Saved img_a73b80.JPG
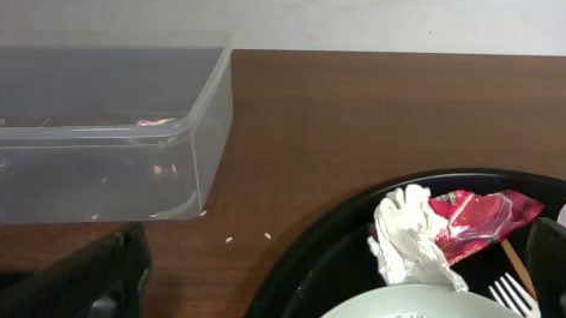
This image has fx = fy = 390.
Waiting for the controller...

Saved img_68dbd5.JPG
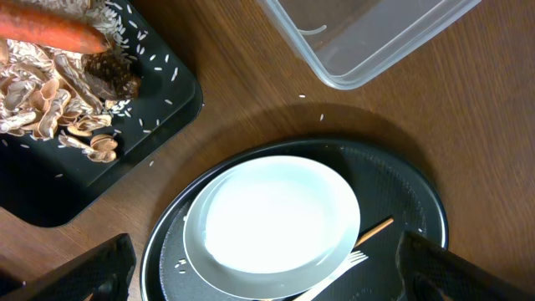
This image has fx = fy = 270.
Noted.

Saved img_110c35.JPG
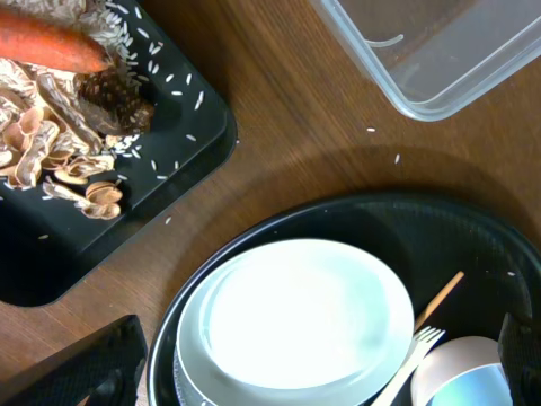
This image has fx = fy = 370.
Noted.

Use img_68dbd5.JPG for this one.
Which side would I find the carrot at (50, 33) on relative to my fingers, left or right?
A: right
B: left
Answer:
B
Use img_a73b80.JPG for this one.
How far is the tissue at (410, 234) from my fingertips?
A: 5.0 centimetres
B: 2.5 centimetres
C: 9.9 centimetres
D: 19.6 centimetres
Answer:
D
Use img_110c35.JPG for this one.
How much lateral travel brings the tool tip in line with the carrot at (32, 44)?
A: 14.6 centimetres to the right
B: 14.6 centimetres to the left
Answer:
B
